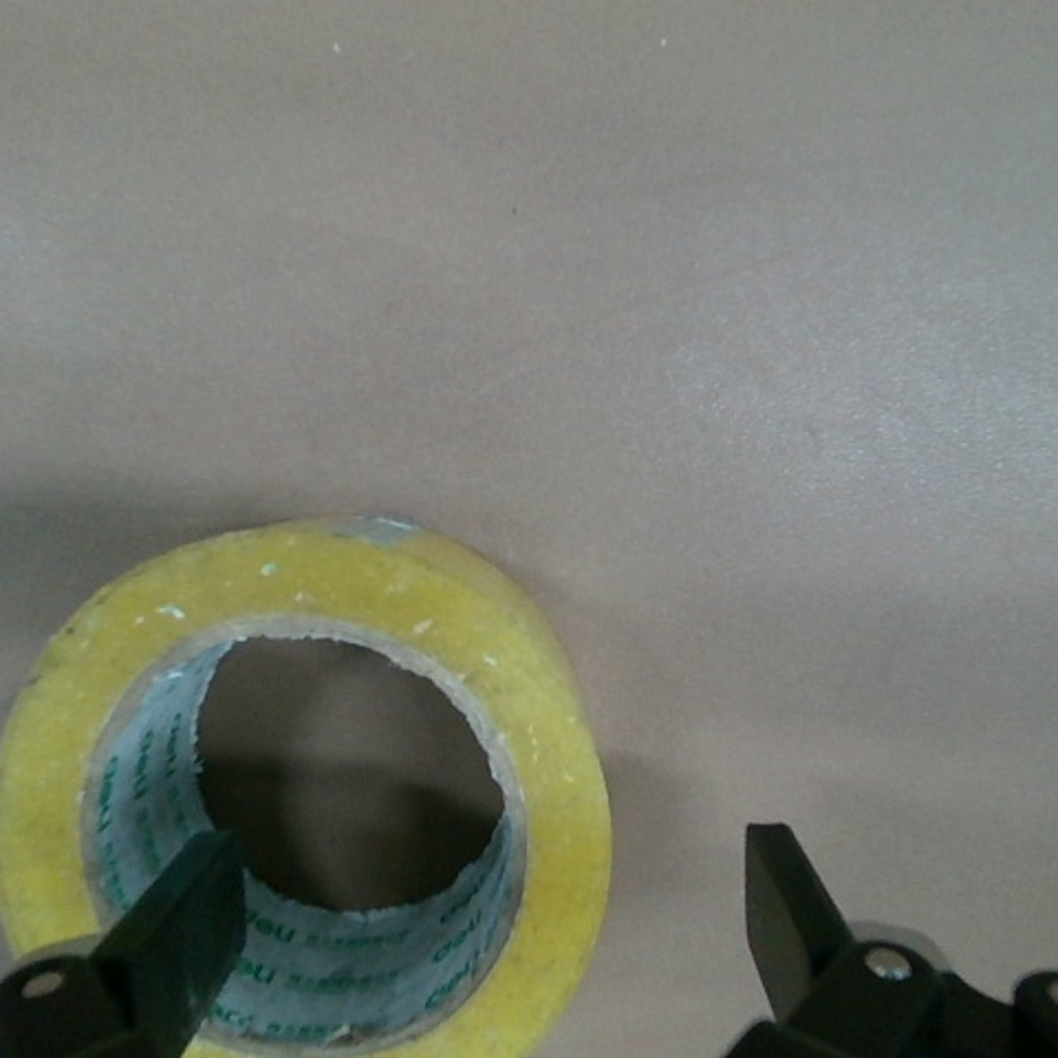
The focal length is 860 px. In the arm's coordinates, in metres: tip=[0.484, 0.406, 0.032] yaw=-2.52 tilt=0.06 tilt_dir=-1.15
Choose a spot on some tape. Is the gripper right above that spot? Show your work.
Tape: at (552, 713)
Going straight down, the gripper lands at: (495, 842)
Error right in the picture ≈ 0.011 m
Error up in the picture ≈ 0.029 m
Picture right, in the arm's axes = (cos(yaw), sin(yaw)) = (cos(-2.52), sin(-2.52)) = (-0.813, -0.582)
Picture up, in the arm's axes = (-sin(yaw), cos(yaw)) = (0.582, -0.813)
Move = error right · picture right + error up · picture up = 0.011 · (-0.813, -0.582) + 0.029 · (0.582, -0.813) = (0.008, -0.030) m
Target = tip + move = (0.484, 0.406) + (0.008, -0.030) = (0.492, 0.376) m
Length of the move = √(0.008² + (-0.030)²) = 0.031 m
Lined up (within 0.02 m)? 0.031 ≥ 0.02, so no
